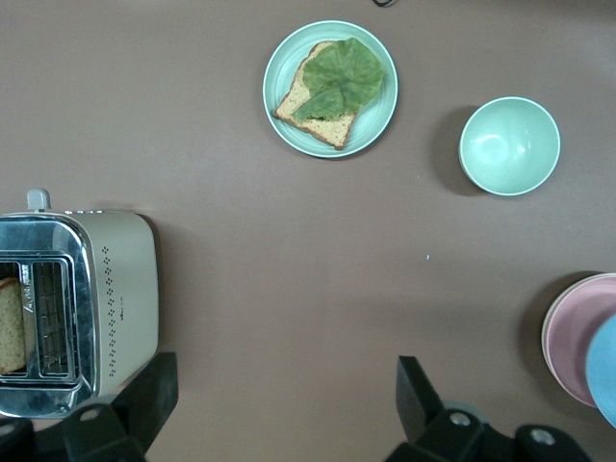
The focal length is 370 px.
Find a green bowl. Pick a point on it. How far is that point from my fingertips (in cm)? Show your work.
Where the fingertips would meet: pixel (287, 376), depth ≈ 16.4 cm
Green bowl: pixel (510, 140), depth ≈ 54.9 cm
Ahead = object depth - fingertip depth = 54.9 - 16.4 = 38.5 cm
Right of the fingertips ≈ 30.6 cm
Down from the fingertips ≈ -20.3 cm
Distance = sqrt(ahead^2 + right^2 + down^2) = sqrt(38.5^2 + 30.6^2 + (-20.3)^2) = 53.2 cm
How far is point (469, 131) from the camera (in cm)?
53.8
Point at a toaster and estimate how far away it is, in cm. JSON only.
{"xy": [84, 264], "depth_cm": 43.2}
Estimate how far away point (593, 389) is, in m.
0.492
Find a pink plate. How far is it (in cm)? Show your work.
Pixel: (576, 315)
Opposite edges: (564, 389), (588, 277)
Size in pixels = sqrt((588 - 564)^2 + (389 - 277)^2) = 115 px
True size ≈ 16.8 cm
Depth = focal length * true size / size in pixels = 370 * 16.8 / 115 = 54.1 cm
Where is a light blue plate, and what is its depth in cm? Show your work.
Pixel: (371, 122)
Opposite edges: (330, 20), (330, 157)
Size in pixels = 157 - 20 = 137 px
True size ≈ 20.2 cm
Depth = focal length * true size / size in pixels = 370 * 20.2 / 137 = 54.6 cm
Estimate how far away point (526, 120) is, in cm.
53.3
